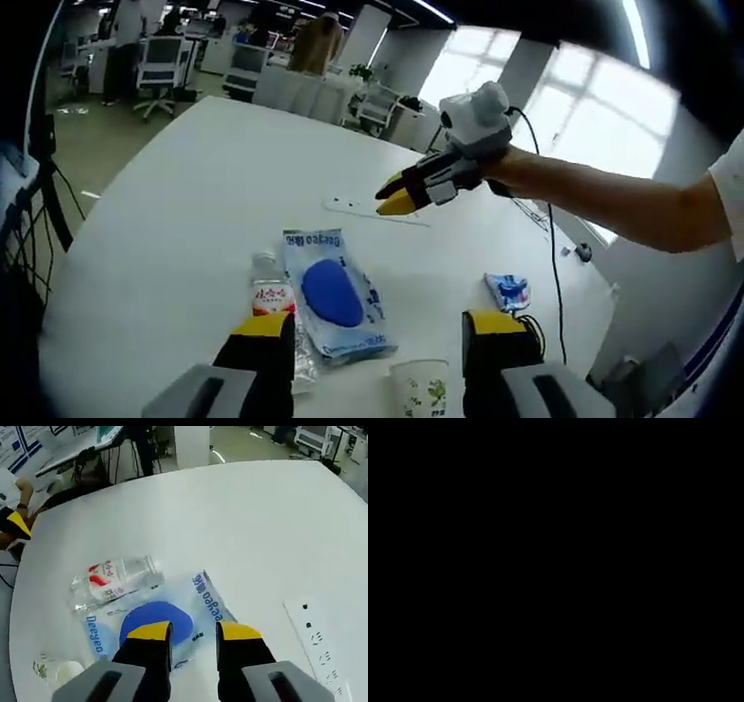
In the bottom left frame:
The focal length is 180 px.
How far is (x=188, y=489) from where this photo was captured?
0.421m

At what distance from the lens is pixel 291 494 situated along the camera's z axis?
39.9 cm

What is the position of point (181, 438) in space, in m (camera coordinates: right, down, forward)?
(-0.039, -1.326, 1.535)

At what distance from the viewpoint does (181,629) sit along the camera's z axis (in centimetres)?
23.5

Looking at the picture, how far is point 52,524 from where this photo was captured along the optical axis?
0.395 metres

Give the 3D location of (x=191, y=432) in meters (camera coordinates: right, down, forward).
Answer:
(0.068, -1.384, 1.480)

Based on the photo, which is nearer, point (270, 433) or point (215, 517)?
point (215, 517)

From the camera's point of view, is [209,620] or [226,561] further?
[226,561]

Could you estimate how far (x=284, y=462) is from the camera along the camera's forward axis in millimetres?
509

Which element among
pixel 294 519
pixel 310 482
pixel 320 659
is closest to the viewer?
pixel 320 659

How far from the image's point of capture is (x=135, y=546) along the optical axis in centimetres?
33.2

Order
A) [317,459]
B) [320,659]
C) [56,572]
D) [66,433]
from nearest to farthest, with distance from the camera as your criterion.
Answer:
[320,659] → [56,572] → [317,459] → [66,433]

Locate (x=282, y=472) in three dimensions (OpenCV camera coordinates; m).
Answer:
(0.333, -0.300, 0.465)

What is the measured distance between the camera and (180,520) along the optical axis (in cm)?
36.1

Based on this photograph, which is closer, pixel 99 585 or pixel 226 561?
pixel 99 585

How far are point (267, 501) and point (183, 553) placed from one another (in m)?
0.256

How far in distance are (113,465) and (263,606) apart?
74.50 inches

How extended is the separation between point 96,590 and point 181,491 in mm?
315

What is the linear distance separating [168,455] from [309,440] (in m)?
2.001

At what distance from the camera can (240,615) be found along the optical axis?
0.249m

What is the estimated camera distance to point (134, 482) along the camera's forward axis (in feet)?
1.511

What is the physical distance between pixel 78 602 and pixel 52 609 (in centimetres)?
8.5

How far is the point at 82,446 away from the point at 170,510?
1.051 ft
